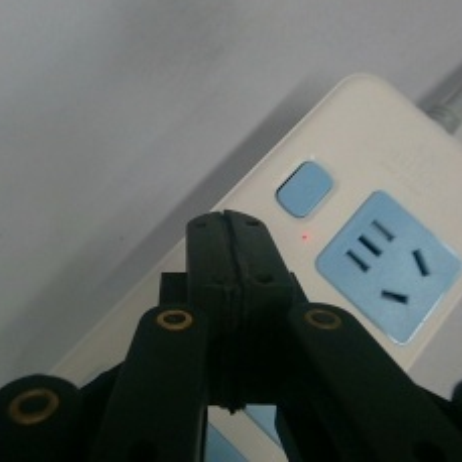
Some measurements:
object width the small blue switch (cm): 1.1
